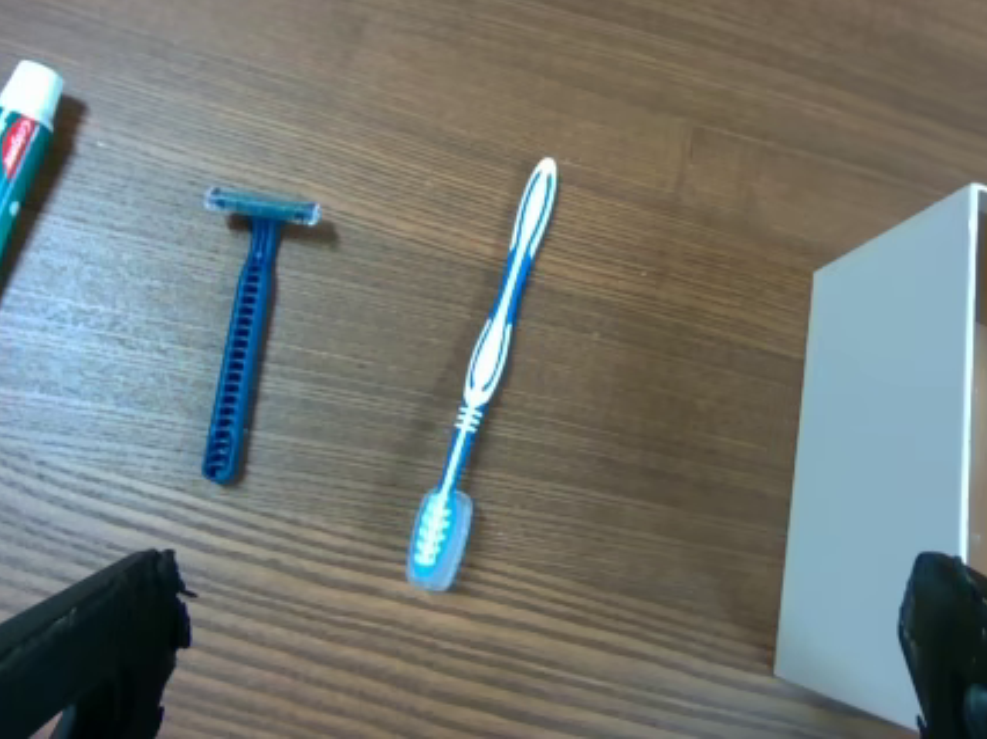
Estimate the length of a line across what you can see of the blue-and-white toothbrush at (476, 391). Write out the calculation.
Actual size ≈ 17.9 cm
Edge pixels: (426, 589), (532, 171)
Size in the image = √((532 − 426)² + (589 − 171)²) = 431 px
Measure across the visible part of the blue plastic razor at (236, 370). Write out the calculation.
Actual size ≈ 11.1 cm
Edge pixels: (219, 483), (264, 197)
Size in the image = √((264 − 219)² + (483 − 197)²) = 290 px
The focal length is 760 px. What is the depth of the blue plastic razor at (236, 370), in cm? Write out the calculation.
Distance = focal length × actual size / size in the image = 760 × 11.1 / 290 = 29.1 cm
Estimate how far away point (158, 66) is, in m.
0.318
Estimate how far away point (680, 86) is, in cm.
37.3
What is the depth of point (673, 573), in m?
0.311
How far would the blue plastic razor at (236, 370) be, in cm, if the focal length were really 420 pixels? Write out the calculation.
Distance = focal length × actual size / size in the image = 420 × 11.1 / 290 = 16.1 cm
